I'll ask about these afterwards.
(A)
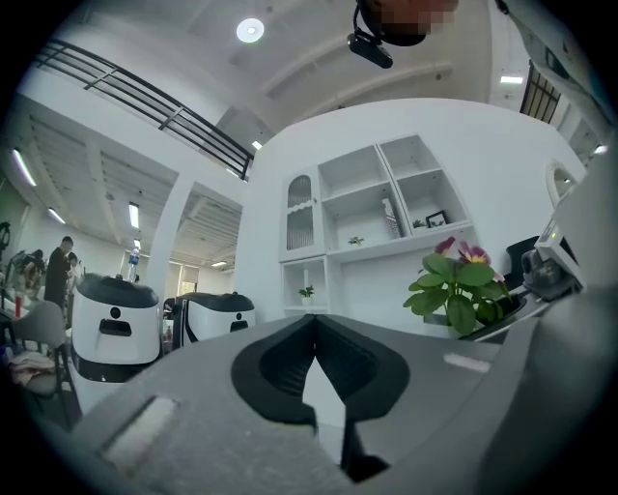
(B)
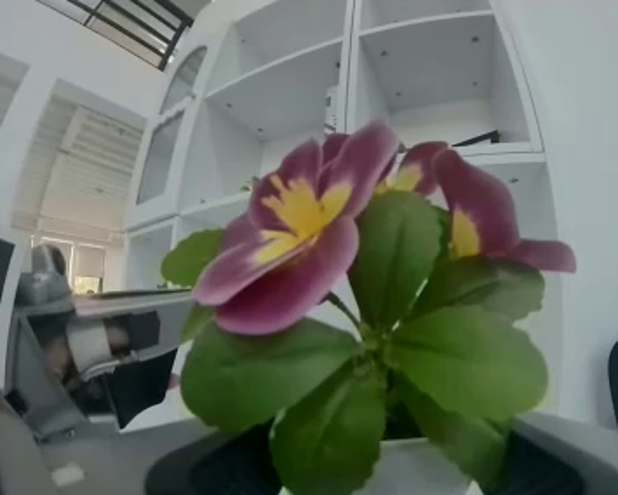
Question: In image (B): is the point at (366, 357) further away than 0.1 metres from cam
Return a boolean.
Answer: false

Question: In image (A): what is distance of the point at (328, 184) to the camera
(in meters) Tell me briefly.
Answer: 1.04 metres from the camera.

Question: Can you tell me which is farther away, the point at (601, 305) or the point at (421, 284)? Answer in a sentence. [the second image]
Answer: The point at (601, 305) is further away.

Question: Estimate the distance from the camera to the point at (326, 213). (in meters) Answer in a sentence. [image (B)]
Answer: It's about 0.07 metres away.

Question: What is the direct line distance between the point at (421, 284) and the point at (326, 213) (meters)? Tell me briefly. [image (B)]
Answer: ~0.03 metres

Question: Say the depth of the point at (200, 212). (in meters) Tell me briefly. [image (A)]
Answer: About 2.30 metres.

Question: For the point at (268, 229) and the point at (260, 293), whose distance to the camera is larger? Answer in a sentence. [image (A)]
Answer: The point at (268, 229) is further away.

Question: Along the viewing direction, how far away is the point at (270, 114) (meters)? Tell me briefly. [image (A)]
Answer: 2.84 metres from the camera.

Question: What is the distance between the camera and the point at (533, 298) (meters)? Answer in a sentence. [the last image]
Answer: The camera is 0.06 metres from the point at (533, 298).

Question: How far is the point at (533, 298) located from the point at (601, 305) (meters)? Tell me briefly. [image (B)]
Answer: roughly 0.56 metres

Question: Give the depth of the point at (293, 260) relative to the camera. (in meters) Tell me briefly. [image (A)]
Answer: Close to 0.79 metres.

